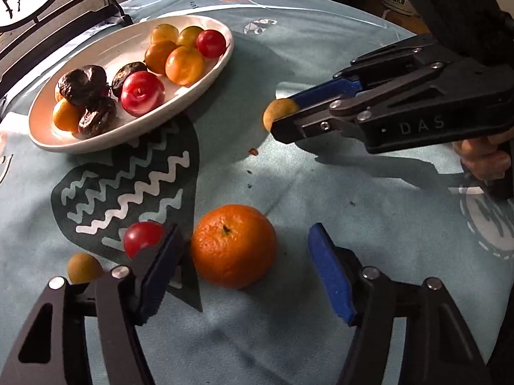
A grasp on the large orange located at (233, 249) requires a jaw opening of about four centimetres.
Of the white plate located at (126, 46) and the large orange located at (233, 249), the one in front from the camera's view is the large orange.
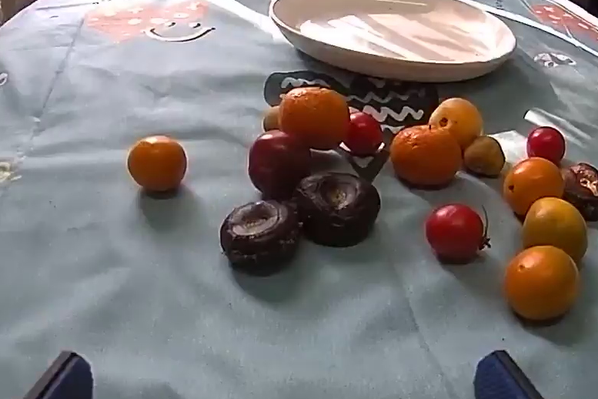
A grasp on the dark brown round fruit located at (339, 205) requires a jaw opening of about four centimetres.
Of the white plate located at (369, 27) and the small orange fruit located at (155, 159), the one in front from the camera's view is the small orange fruit.
